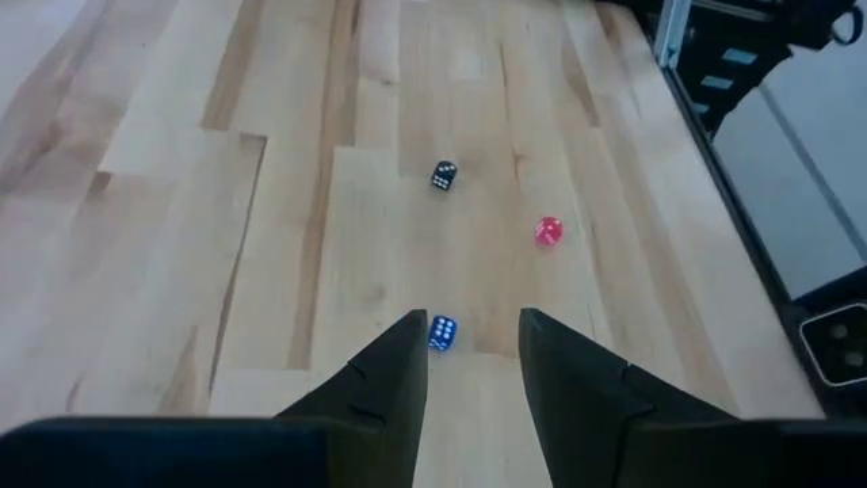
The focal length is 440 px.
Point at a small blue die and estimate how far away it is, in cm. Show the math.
Pixel: (443, 326)
Edge pixels: (438, 348), (446, 317)
Span in the image = sqrt((446 - 438)^2 + (348 - 317)^2) = 32 px
Real span ≈ 1.7 cm
Depth = focal length * real span / span in the image = 440 * 1.7 / 32 = 23.4 cm
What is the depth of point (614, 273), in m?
0.297
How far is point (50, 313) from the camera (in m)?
0.206
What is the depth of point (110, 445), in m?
0.035
